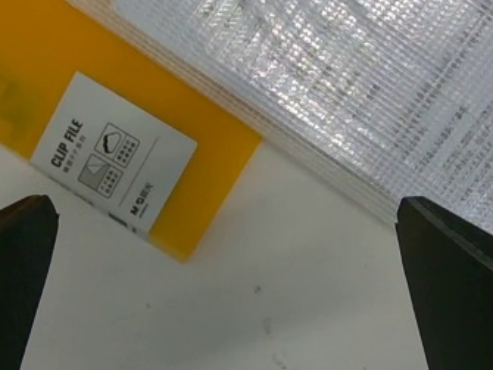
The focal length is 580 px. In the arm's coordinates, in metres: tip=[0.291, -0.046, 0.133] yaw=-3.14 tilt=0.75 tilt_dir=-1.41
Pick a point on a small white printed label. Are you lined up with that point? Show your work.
Small white printed label: pixel (122, 159)
Where the gripper would land, going straight down: (277, 140)
Offset right in the image ≈ -0.076 m
Offset up in the image ≈ -0.010 m
Image right, in the arm's axes = (cos(yaw), sin(yaw)) = (cos(-3.14), sin(-3.14)) = (-1.000, -0.002)
Image up, in the arm's axes = (-sin(yaw), cos(yaw)) = (0.002, -1.000)
Move = offset right × image right + offset up × image up = -0.076 × (-1.000, -0.002) + (-0.010) × (0.002, -1.000) = (0.076, 0.010) m
Target = tip + move = (0.291, -0.046) + (0.076, 0.010) = (0.367, -0.036) m
Distance to move = √(0.076² + 0.010²) = 0.077 m
Lined up (within 0.02 m)? 0.077 ≥ 0.02, so no
